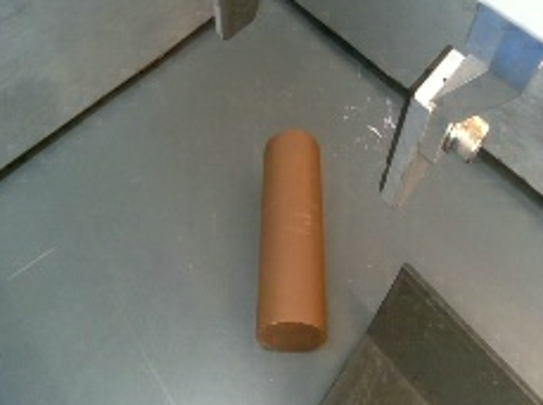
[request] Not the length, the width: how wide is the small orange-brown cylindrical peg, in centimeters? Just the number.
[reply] 3.7
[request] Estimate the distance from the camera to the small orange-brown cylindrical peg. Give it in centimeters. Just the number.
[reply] 21.1
